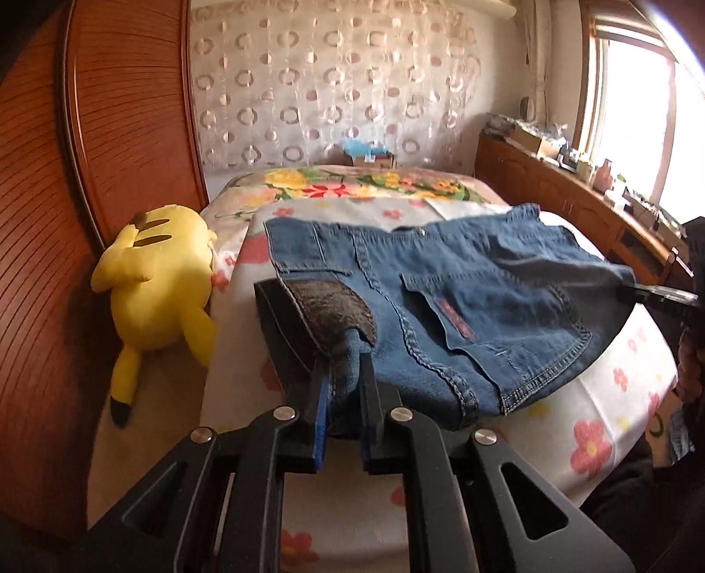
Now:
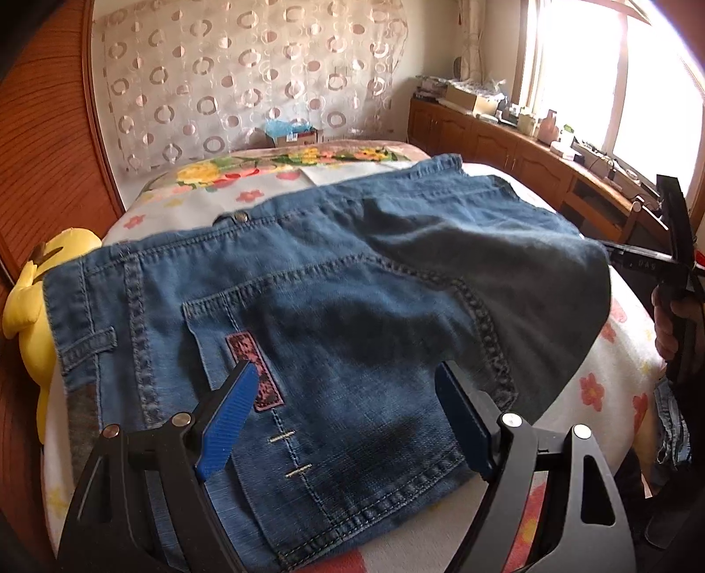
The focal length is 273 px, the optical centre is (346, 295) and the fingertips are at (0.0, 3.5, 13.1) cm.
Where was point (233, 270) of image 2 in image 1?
[428, 265]
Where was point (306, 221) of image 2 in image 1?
[459, 243]
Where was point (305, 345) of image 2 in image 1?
[478, 313]
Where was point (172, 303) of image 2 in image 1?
[390, 271]
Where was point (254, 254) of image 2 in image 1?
[437, 258]
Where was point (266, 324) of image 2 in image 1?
[455, 298]
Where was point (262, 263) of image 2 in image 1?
[444, 265]
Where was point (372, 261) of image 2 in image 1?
[501, 274]
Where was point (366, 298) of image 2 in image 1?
[505, 293]
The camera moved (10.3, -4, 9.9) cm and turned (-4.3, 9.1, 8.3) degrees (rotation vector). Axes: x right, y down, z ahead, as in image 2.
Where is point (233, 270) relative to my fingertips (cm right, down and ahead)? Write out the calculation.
Same point in image 1: (428, 265)
Lens distortion: too large to triangulate
Depth ≈ 15.7 cm
Right of the camera ≈ -6.9 cm
Down from the camera ≈ -1.6 cm
Offset = (right, down, depth) − fingertips = (-6.9, -1.6, 15.7) − (0.0, 3.5, 13.1) = (-6.9, -5.1, 2.6) cm
Would closing now pinch that exact spot? no
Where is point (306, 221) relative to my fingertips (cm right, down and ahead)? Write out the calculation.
Same point in image 1: (459, 243)
Lens distortion: too large to triangulate
Depth ≈ 20.1 cm
Right of the camera ≈ -3.1 cm
Down from the camera ≈ -5.6 cm
Offset = (right, down, depth) − fingertips = (-3.1, -5.6, 20.1) − (0.0, 3.5, 13.1) = (-3.1, -9.1, 7.0) cm
Would closing now pinch that exact spot? no
